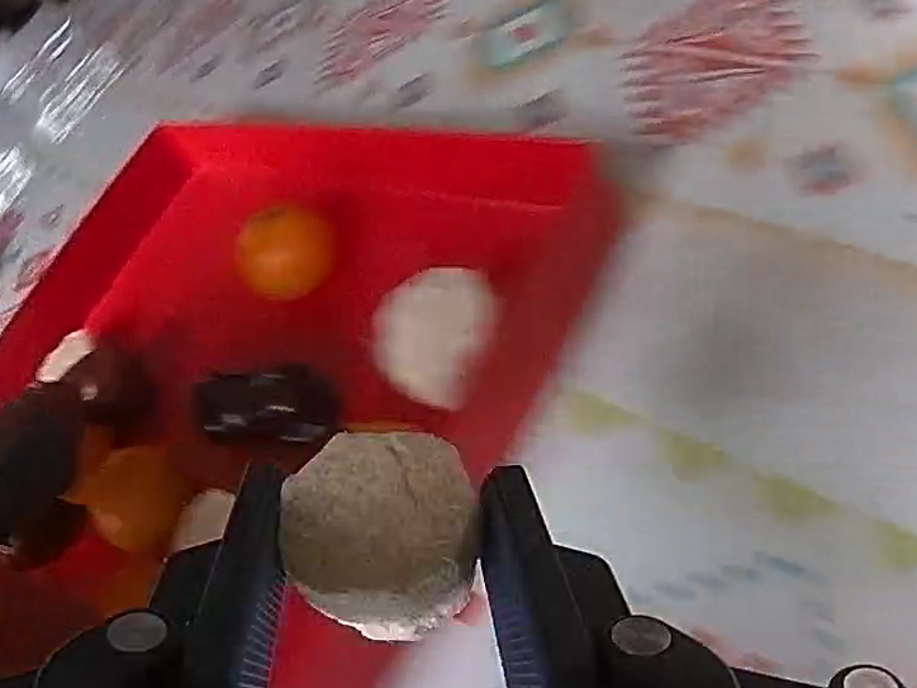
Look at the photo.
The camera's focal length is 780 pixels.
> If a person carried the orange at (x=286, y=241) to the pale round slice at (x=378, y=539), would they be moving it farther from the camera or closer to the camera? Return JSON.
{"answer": "closer"}
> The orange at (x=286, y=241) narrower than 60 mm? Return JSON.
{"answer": true}
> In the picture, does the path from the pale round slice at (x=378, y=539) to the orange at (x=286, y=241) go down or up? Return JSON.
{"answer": "up"}
